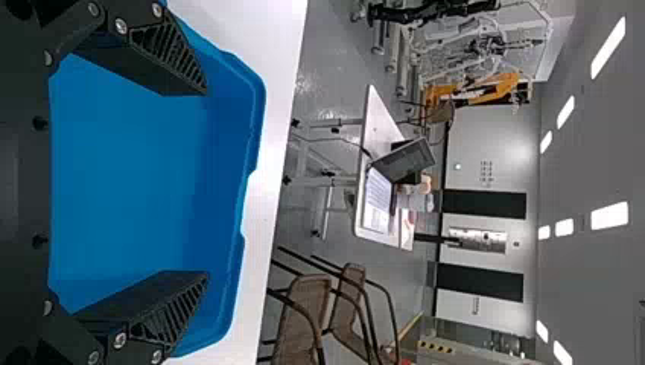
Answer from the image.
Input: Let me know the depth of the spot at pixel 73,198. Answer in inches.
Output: 11.8 inches
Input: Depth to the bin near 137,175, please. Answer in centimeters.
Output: 35.5 centimeters
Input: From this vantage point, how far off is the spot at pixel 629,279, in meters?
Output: 3.720 meters
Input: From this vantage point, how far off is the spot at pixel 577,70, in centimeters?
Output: 597.3 centimeters
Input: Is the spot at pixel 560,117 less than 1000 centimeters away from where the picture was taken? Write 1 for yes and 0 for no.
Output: 1
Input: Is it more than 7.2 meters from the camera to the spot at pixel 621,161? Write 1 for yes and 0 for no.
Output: 0
